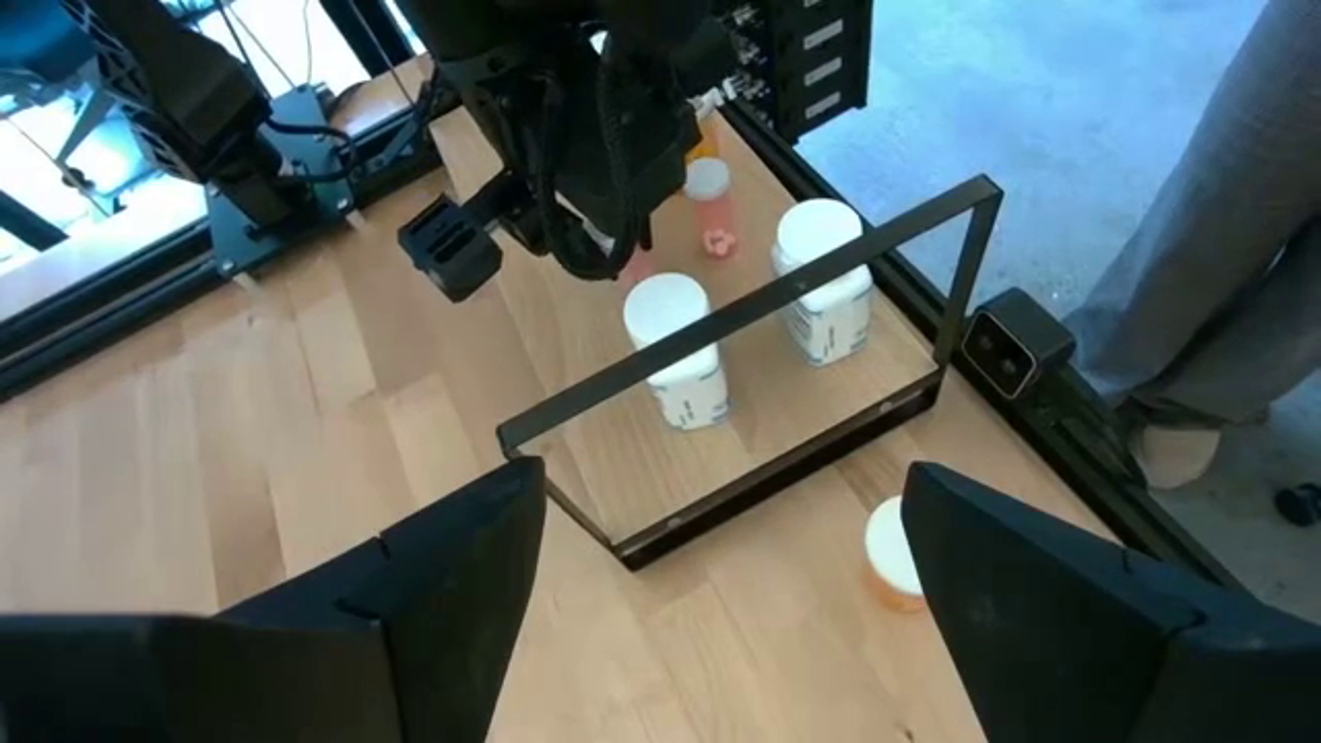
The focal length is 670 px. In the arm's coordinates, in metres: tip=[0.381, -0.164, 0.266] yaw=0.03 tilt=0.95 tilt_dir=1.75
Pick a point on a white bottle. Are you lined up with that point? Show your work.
White bottle: at (828, 318)
Spot straight below the gripper: (800, 709)
Error right in the image ≈ 0.036 m
Error up in the image ≈ 0.162 m
Image right, in the arm's axes = (cos(yaw), sin(yaw)) = (cos(0.03), sin(0.03)) = (1.000, 0.030)
Image up, in the arm's axes = (-sin(yaw), cos(yaw)) = (-0.030, 1.000)
Move = error right × image right + error up × image up = 0.036 × (1.000, 0.030) + 0.162 × (-0.030, 1.000) = (0.031, 0.163) m
Target = tip + move = (0.381, -0.164) + (0.031, 0.163) = (0.412, -0.001) m
Length of the move = √(0.031² + 0.163²) = 0.166 m
Lined up (within 0.02 m)? 0.166 ≥ 0.02, so no
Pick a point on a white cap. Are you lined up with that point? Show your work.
White cap: at (709, 172)
Spot straight below the gripper: (800, 709)
Error right in the image ≈ -0.016 m
Error up in the image ≈ 0.259 m
Image right, in the arm's axes = (cos(yaw), sin(yaw)) = (cos(0.03), sin(0.03)) = (1.000, 0.030)
Image up, in the arm's axes = (-sin(yaw), cos(yaw)) = (-0.030, 1.000)
Move = error right × image right + error up × image up = -0.016 × (1.000, 0.030) + 0.259 × (-0.030, 1.000) = (-0.024, 0.259) m
Target = tip + move = (0.381, -0.164) + (-0.024, 0.259) = (0.357, 0.095) m
Length of the move = √((-0.024)² + 0.259²) = 0.260 m
Lined up (within 0.02 m)? 0.260 ≥ 0.02, so no
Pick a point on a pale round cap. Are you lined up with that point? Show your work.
Pale round cap: at (888, 539)
Spot straight below the gripper: (800, 709)
Error right in the image ≈ 0.049 m
Error up in the image ≈ 0.060 m
Image right, in the arm's axes = (cos(yaw), sin(yaw)) = (cos(0.03), sin(0.03)) = (1.000, 0.030)
Image up, in the arm's axes = (-sin(yaw), cos(yaw)) = (-0.030, 1.000)
Move = error right × image right + error up × image up = 0.049 × (1.000, 0.030) + 0.060 × (-0.030, 1.000) = (0.047, 0.061) m
Target = tip + move = (0.381, -0.164) + (0.047, 0.061) = (0.428, -0.103) m
Length of the move = √(0.047² + 0.061²) = 0.077 m
Lined up (within 0.02 m)? 0.077 ≥ 0.02, so no
